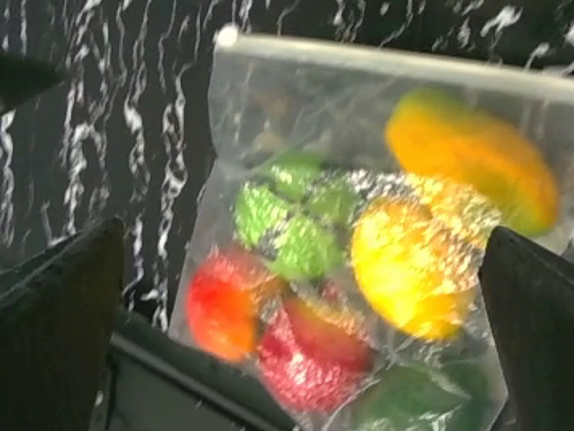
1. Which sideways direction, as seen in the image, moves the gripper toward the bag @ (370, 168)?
right
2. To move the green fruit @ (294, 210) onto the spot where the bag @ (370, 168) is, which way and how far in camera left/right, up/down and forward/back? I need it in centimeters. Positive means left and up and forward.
(-4.6, 2.4, 0.9)
